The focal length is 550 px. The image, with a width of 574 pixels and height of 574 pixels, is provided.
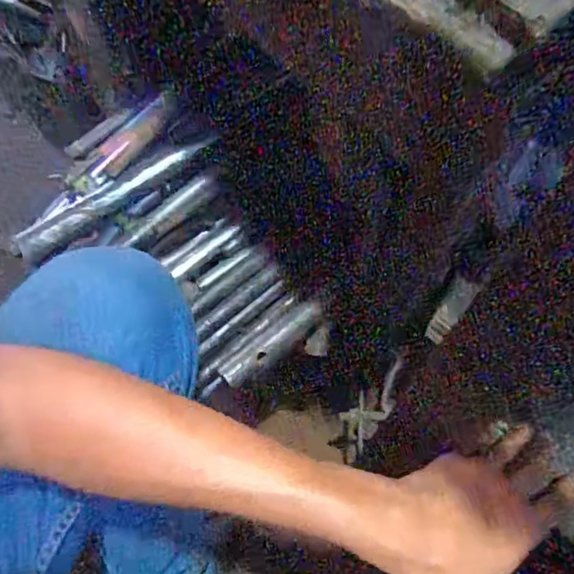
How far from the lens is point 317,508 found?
297 millimetres

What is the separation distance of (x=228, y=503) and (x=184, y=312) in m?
0.152

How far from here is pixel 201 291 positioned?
0.565 meters

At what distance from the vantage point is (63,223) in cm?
54.6

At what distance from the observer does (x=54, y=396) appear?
0.289 m

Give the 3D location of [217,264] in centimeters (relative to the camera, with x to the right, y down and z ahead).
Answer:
(-7.2, -2.3, 57.7)

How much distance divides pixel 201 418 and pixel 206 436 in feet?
0.039

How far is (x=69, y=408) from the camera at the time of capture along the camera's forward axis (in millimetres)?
290

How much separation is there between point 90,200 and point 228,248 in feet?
0.469

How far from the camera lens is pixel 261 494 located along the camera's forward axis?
0.982 feet

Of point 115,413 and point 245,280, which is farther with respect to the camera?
point 245,280

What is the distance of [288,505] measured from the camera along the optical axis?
0.984ft

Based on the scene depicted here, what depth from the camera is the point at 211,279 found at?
0.569 metres

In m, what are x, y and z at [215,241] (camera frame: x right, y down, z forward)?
(-0.076, -0.047, 0.587)

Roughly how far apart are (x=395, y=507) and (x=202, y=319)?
0.288 meters

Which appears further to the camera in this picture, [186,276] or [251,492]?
[186,276]

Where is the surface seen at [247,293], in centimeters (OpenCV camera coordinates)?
(-3.9, 0.7, 55.3)

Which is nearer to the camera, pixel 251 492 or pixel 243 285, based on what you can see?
pixel 251 492

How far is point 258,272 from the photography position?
1.841ft

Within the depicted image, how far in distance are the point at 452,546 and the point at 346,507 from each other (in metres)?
0.067

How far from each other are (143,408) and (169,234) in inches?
12.20
